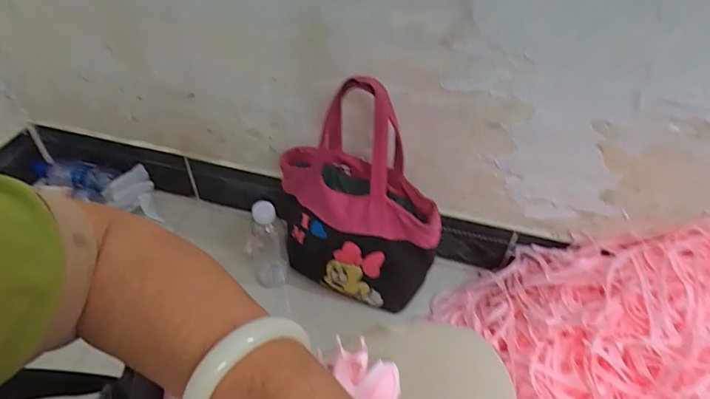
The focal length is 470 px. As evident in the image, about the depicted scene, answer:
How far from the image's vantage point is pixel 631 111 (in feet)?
1.96

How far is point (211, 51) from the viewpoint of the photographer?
0.61 meters

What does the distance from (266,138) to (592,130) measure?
19.29 inches

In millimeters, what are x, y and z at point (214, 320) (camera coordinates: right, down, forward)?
(-71, 61, 237)

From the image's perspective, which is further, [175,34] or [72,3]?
[72,3]

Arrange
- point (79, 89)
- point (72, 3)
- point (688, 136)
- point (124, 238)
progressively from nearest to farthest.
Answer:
point (124, 238), point (688, 136), point (72, 3), point (79, 89)

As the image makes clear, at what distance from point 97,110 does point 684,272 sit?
3.161ft

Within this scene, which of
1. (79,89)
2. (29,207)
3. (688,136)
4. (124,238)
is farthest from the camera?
(79,89)

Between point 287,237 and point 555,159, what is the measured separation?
1.388 feet

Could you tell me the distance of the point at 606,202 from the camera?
689 mm

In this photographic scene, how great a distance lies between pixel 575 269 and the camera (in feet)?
2.28

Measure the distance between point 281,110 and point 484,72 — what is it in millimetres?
321

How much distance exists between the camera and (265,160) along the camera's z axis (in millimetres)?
815

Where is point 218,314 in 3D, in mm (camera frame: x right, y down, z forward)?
(-69, 58, 239)

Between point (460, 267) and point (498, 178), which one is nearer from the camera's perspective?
point (498, 178)

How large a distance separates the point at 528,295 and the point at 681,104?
0.33 meters

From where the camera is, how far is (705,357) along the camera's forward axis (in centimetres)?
55.9

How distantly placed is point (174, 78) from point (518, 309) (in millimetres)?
624

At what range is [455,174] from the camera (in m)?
0.74

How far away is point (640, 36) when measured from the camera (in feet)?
1.77

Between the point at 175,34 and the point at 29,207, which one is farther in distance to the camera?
the point at 175,34

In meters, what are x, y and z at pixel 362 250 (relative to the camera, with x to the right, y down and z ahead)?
(0.010, 0.075, 0.702)

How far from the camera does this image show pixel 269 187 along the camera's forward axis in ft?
2.79
